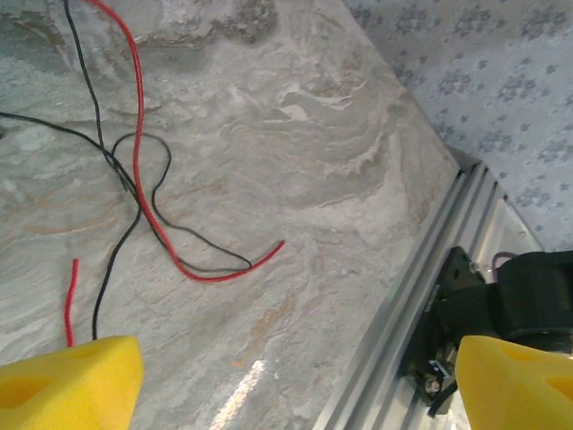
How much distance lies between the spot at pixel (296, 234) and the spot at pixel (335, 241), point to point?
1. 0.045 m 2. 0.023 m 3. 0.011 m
1. 0.045 m
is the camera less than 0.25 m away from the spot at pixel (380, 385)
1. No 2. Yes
1. No
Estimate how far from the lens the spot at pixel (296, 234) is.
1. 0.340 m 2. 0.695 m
1. 0.340 m
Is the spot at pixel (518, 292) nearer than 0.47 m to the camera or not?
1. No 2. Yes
2. Yes
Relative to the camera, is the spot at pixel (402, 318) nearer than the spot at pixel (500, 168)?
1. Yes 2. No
1. Yes
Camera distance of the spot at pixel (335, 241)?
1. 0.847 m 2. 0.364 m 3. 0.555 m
2. 0.364 m
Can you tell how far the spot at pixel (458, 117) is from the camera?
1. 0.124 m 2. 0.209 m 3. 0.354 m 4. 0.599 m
4. 0.599 m
